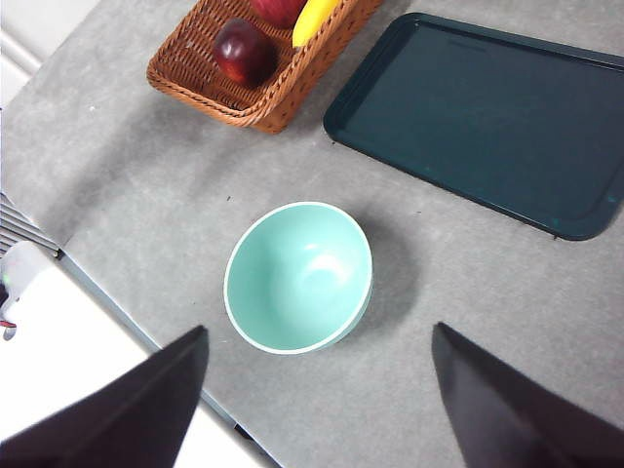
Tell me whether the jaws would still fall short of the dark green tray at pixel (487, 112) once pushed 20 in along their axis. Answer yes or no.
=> no
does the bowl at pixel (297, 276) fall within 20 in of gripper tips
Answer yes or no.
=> yes
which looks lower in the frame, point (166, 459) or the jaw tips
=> point (166, 459)
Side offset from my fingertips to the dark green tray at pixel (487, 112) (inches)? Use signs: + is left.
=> -5.7
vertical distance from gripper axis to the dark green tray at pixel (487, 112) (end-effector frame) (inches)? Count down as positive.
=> -1.2
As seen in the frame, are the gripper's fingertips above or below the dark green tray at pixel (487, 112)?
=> below
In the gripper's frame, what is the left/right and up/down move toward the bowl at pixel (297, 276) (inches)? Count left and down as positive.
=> 0.8, 4.0
